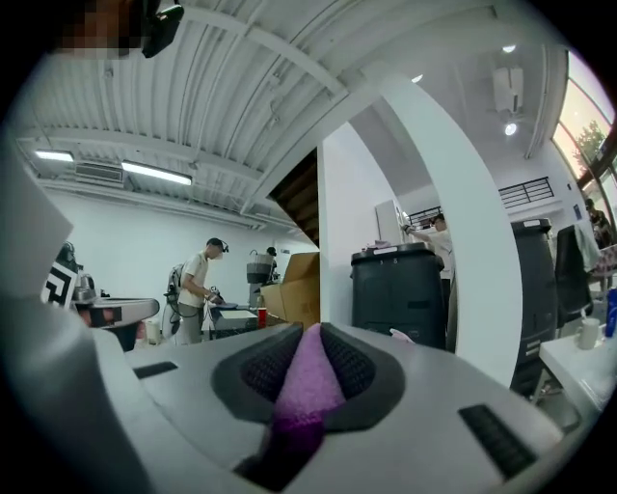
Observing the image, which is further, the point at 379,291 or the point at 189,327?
the point at 189,327

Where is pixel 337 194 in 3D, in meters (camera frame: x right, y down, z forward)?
(0.275, -0.557, 1.371)

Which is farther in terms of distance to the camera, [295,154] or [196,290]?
[295,154]

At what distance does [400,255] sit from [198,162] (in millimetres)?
2465

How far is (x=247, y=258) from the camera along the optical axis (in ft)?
11.329

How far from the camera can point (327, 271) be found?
3.549 feet

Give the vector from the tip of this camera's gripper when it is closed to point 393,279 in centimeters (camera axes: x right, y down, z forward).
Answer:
(47.1, 10.6, 62.7)

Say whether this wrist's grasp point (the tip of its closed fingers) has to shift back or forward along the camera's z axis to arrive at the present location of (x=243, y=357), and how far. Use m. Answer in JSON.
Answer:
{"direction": "back", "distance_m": 0.051}

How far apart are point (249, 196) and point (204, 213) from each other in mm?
1227

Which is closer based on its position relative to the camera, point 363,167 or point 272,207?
point 363,167

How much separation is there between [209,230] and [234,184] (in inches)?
50.85

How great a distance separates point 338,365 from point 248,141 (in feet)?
7.858

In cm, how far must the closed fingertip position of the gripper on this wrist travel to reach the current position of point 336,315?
104.5

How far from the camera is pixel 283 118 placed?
4.487 ft

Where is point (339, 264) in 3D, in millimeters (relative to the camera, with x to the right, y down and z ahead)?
(241, 116, 1160)

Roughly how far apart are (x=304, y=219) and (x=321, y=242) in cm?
180.2

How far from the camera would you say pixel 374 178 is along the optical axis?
2.374 m

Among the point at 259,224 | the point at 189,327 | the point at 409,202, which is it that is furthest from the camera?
the point at 409,202

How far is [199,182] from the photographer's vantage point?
7.386 ft

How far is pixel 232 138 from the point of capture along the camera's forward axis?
1.546 m

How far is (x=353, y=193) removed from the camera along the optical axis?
160.7cm

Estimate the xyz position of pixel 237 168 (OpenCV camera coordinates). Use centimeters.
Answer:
(-115.3, -130.9, 198.9)

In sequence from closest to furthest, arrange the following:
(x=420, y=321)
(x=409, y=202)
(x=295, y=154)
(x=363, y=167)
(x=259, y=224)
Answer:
(x=420, y=321) → (x=295, y=154) → (x=363, y=167) → (x=259, y=224) → (x=409, y=202)

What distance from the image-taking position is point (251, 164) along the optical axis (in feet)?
6.796

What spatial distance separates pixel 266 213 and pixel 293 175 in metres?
1.371

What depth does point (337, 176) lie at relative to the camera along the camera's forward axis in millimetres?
1461

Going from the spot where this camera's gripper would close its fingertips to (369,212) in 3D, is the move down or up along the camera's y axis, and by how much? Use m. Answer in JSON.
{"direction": "up", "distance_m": 0.555}
